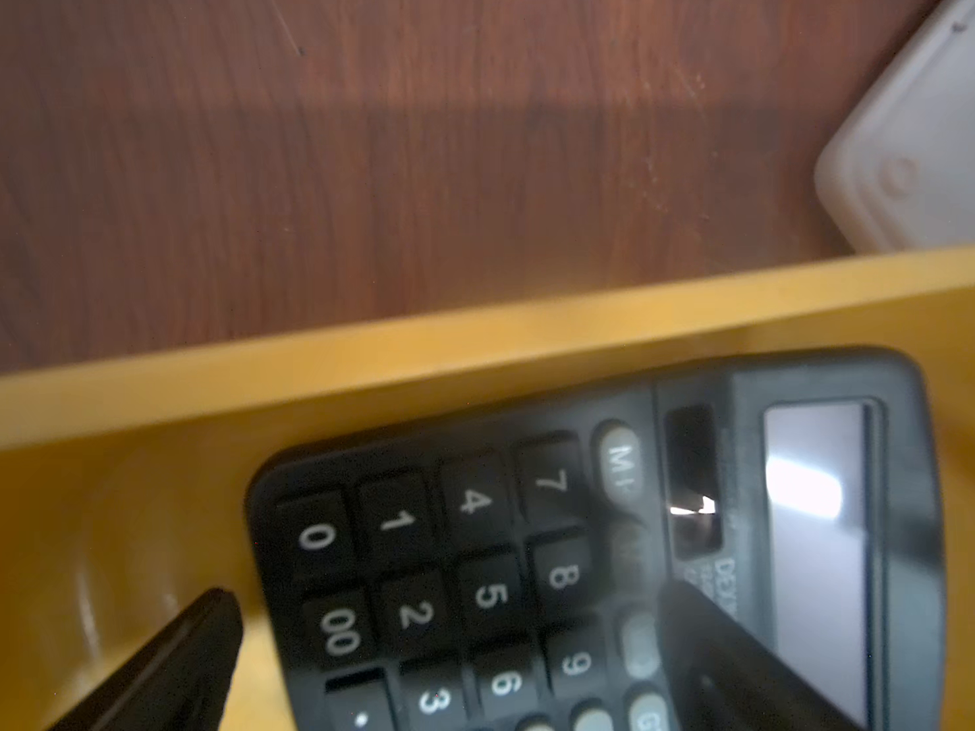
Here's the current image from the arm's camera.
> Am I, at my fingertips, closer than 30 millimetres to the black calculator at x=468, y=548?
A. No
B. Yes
B
